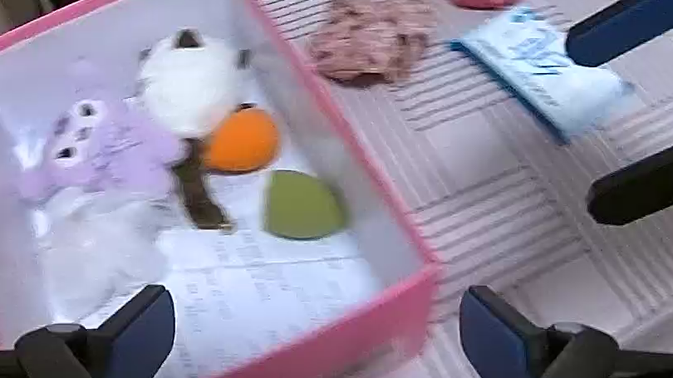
[request] Suppose the image is mirrored top-to-bottom; is the green ball at column 301, row 205 then positioned higher in it than the white round plush at column 184, row 81?
[reply] yes
[request] If a robot sorting these two by position mixed up its rule and ordered them left-to-right instead of right-to-left, which comes first, the blue-and-white packet at column 542, row 76 or the white round plush at column 184, row 81?
[reply] the white round plush
[request] Rotate the picture 90 degrees clockwise. Does the purple plush at column 105, row 155 end up above or below the blue-and-white packet at column 542, row 76?
[reply] above
